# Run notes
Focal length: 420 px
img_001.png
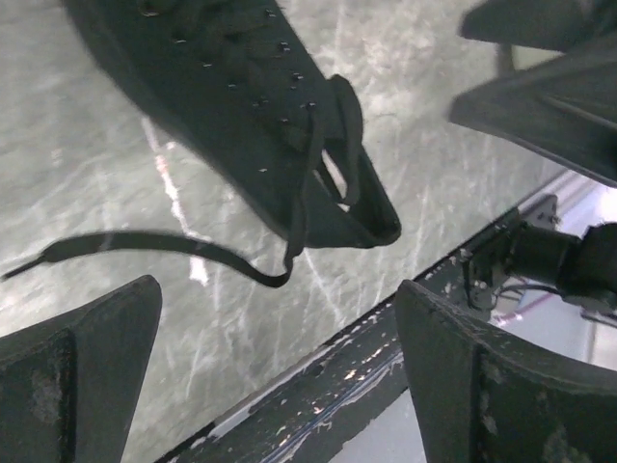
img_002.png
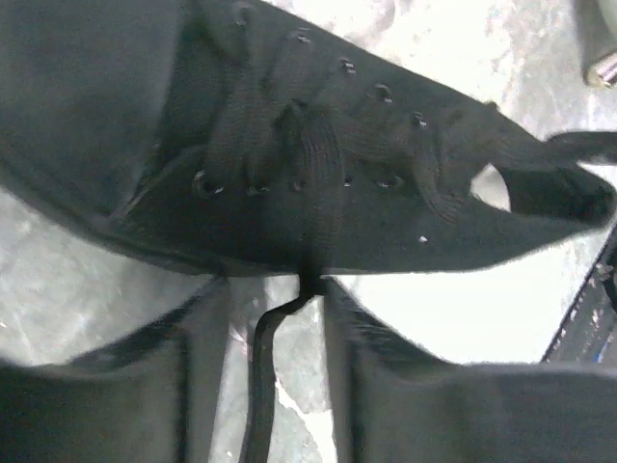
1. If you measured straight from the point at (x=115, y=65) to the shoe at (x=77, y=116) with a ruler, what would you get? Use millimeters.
18
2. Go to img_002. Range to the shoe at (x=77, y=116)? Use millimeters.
114
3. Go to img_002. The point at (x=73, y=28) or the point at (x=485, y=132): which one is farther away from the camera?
point at (x=485, y=132)
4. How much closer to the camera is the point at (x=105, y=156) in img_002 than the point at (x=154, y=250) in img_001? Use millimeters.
126
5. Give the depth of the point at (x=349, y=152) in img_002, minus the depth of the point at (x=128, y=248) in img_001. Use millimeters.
-94
